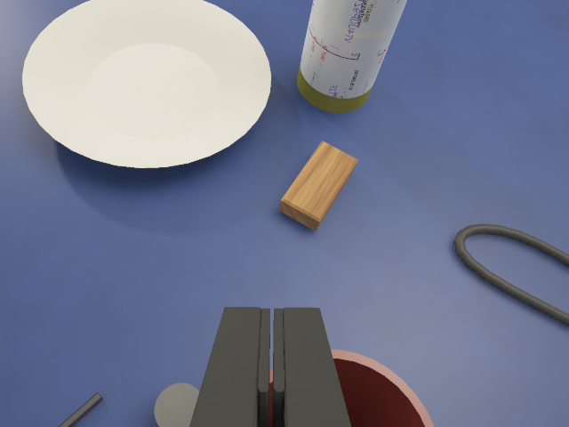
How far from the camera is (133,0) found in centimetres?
34.2

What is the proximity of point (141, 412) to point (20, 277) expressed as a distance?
0.316 feet

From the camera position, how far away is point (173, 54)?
34.2 centimetres

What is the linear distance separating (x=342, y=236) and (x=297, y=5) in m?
0.21

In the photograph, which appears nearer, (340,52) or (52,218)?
(52,218)

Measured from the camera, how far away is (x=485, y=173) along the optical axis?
332 millimetres

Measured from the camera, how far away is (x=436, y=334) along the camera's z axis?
270mm

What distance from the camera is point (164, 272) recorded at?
0.27m

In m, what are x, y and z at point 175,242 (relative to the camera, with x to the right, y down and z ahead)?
(-0.062, 0.016, 0.277)

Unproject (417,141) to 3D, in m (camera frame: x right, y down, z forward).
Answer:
(0.092, -0.050, 0.338)

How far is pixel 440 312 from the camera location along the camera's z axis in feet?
0.91

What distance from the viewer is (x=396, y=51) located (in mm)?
381

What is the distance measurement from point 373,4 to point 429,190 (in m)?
0.12

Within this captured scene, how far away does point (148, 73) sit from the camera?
1.085 ft

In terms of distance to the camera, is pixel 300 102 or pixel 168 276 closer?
pixel 168 276

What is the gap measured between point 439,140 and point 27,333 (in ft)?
0.92

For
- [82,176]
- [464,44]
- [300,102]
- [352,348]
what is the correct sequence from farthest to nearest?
[464,44] > [300,102] > [82,176] > [352,348]
